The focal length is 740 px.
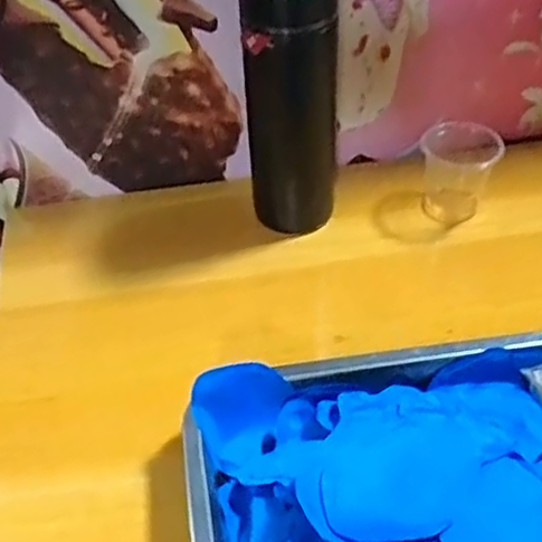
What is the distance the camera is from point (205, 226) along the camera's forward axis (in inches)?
26.98

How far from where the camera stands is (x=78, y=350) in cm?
58.7

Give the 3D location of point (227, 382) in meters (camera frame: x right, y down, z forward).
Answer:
(-0.028, 0.071, 0.471)

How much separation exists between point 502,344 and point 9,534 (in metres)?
0.34

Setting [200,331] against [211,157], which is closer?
[200,331]

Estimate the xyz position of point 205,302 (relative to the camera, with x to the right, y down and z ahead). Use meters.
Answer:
(-0.055, 0.026, 0.624)

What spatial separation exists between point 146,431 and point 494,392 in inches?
9.16

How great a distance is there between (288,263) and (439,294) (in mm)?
128

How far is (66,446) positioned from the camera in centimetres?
48.7

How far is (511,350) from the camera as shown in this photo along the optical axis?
0.50 metres

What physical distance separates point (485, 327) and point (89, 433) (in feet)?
1.04

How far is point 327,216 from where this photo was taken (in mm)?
675

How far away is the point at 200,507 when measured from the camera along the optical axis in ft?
1.37

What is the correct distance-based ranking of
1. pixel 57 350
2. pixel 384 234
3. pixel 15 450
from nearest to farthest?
pixel 15 450
pixel 57 350
pixel 384 234

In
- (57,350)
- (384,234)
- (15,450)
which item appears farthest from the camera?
(384,234)

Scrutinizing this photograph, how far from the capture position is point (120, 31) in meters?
0.63

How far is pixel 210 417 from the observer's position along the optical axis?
46.3cm

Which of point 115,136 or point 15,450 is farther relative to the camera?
point 115,136

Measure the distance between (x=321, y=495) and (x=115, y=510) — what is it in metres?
0.14

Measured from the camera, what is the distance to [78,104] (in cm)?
66.5

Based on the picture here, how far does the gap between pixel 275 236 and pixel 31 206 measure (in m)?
0.25

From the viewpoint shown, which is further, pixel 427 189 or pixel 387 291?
pixel 427 189

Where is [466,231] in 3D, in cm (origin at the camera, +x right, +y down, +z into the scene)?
(17.2, -3.4, 66.0)
